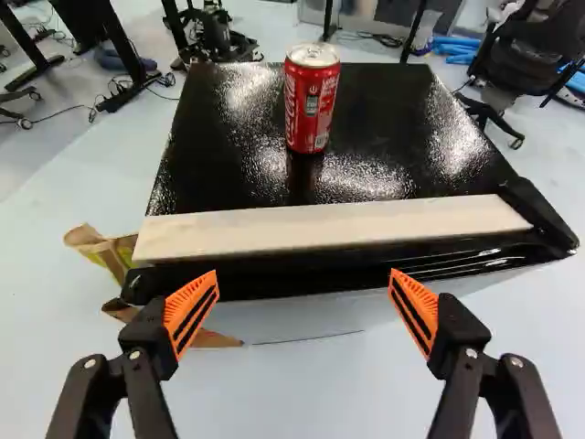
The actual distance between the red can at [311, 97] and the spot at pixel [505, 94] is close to 2.0 m.
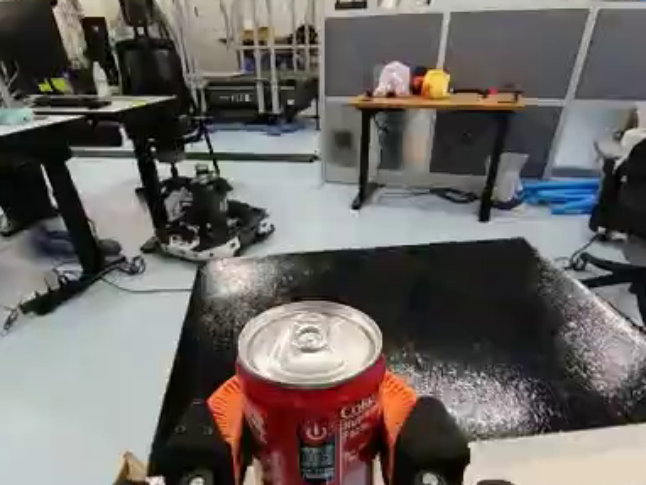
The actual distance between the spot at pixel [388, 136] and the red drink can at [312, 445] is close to 3.3 m.
